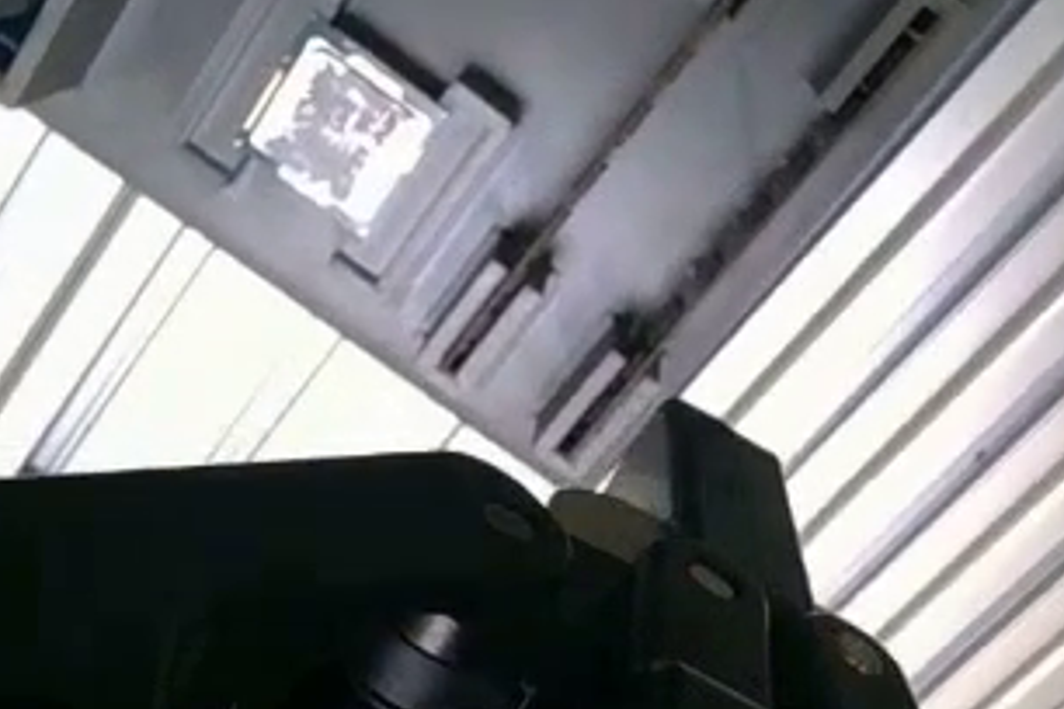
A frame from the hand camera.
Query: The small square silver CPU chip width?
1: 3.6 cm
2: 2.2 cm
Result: 1: 3.6 cm
